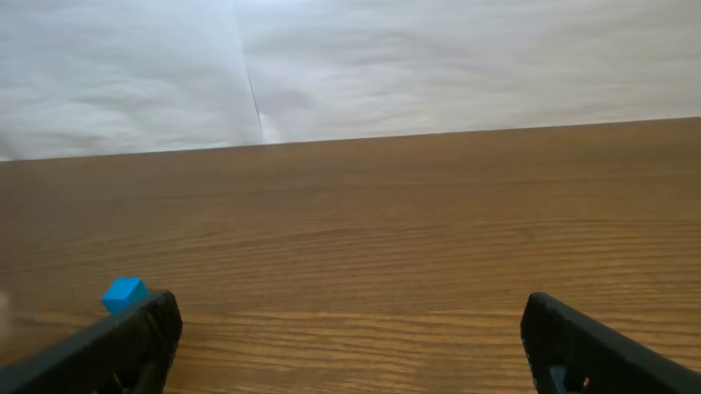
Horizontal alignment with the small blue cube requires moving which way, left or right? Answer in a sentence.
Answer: Horizontally, the small blue cube is offset from the gripper to the left.
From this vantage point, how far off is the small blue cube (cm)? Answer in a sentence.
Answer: As far as I can tell, the small blue cube is 33.3 centimetres from the camera.
